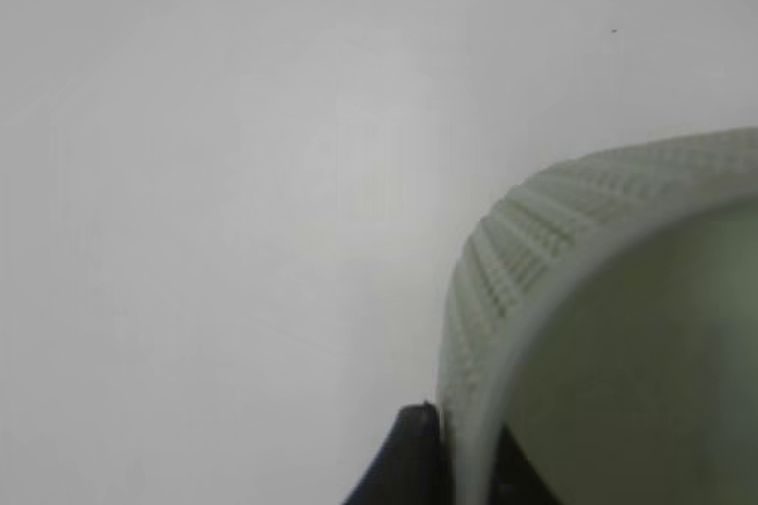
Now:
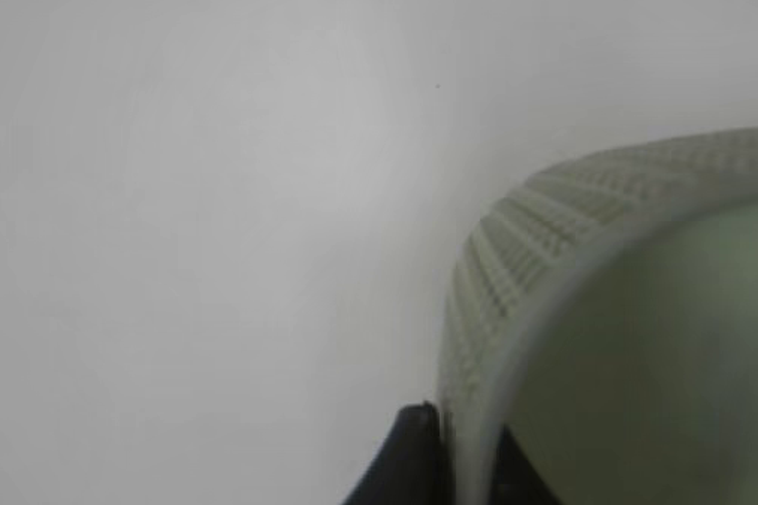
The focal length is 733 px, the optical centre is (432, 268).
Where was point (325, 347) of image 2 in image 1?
[390, 389]
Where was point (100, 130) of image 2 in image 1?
[197, 180]
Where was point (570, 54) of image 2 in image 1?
[634, 119]
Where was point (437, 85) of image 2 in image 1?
[507, 145]
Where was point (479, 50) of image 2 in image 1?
[547, 113]
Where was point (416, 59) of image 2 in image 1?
[488, 120]
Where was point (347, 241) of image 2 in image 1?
[416, 288]
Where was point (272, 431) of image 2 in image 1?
[337, 468]
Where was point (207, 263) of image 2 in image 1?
[285, 305]
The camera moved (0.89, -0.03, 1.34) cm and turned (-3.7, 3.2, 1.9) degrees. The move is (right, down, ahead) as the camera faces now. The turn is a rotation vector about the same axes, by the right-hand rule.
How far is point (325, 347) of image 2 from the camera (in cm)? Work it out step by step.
In image 1: (390, 389)
Lens distortion: small
Corrected for the turn = (390, 389) rotated by (3.7, -3.2, -1.9) degrees = (353, 343)
Parallax in x = 353 - 325 = 28 px
Pixels from centre = 353 - 432 = -79 px
Depth = (focal length * move right - pixels from centre * move ahead) / parallax = (733 * 0.89 - (-79) * 1.34) / 28 = (652.37 - (-105.86)) / 28 = 758.23 / 28 = 27.1 cm
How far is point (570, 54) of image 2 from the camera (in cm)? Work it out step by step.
In image 1: (634, 119)
Lens distortion: small
Corrected for the turn = (634, 119) rotated by (3.7, -3.2, -1.9) degrees = (588, 65)
Parallax in x = 588 - 570 = 18 px
Pixels from centre = 588 - 432 = 156 px
Depth = (focal length * move right - pixels from centre * move ahead) / parallax = (733 * 0.89 - 156 * 1.34) / 18 = (652.37 - 209.04) / 18 = 443.33 / 18 = 24.6 cm
